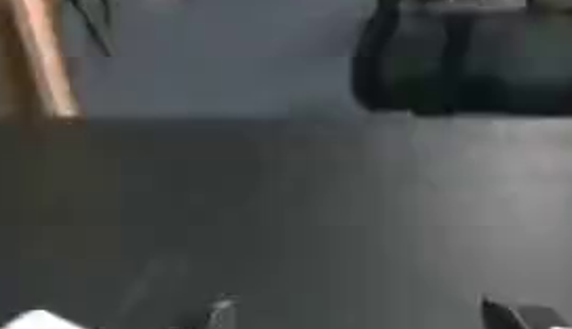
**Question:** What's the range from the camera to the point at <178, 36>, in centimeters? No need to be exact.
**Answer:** approx. 362cm

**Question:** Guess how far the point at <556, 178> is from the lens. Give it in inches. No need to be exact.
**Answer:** approx. 17in

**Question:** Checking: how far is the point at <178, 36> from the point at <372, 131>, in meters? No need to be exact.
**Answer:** approx. 3.23m

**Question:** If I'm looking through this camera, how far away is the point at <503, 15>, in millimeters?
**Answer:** approx. 1372mm

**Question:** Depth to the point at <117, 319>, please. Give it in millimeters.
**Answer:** approx. 354mm

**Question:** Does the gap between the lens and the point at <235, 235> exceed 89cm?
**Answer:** no

